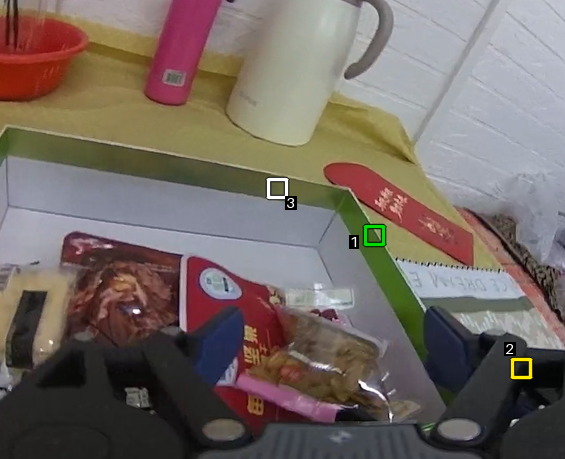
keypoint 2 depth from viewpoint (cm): 8
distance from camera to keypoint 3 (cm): 31
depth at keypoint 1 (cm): 30
